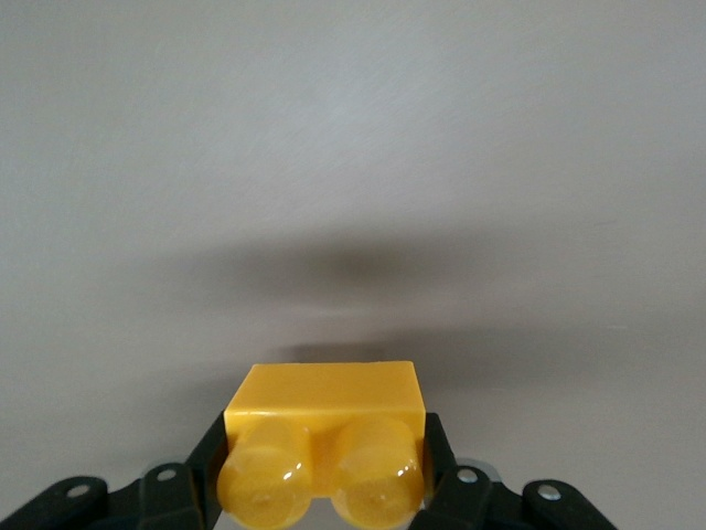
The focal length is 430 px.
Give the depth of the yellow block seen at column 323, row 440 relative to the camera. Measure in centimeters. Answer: 13.2 cm
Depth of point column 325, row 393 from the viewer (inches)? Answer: 5.5 in
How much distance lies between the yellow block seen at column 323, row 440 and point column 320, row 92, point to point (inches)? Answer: 5.5 in
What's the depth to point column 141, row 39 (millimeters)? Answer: 179 mm
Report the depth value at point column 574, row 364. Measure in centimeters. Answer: 21.2 cm
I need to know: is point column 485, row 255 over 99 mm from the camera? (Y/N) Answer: Y
